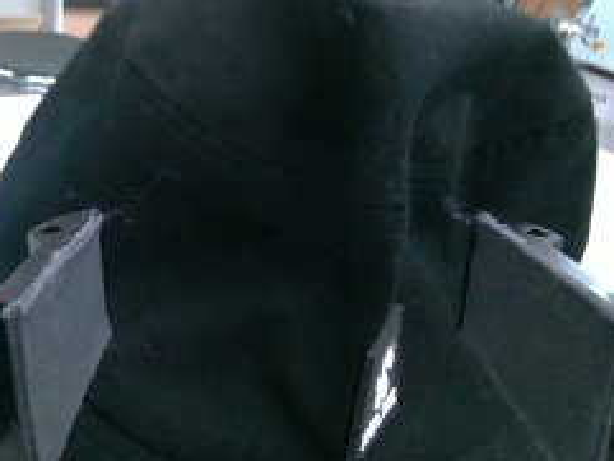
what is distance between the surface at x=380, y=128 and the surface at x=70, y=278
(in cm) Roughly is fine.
8
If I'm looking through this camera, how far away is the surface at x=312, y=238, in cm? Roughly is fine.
14
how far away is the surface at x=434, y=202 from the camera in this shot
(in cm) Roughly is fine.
16
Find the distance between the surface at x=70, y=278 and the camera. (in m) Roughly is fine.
0.08
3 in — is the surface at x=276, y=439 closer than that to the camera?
No
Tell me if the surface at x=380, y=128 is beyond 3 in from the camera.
Yes
